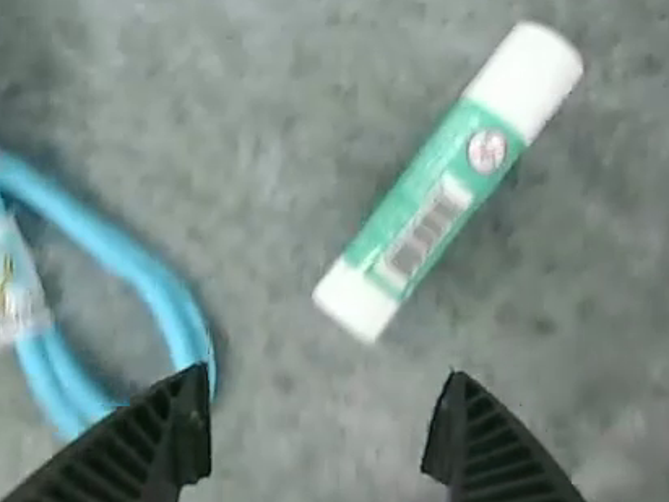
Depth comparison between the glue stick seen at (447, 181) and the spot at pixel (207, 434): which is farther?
glue stick seen at (447, 181)
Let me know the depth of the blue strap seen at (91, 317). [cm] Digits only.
18.9
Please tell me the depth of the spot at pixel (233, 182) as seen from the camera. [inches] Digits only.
7.5
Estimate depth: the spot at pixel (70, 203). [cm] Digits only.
18.5
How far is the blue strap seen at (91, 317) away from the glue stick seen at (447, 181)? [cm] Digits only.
9.8
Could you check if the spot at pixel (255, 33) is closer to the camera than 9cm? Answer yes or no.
No.
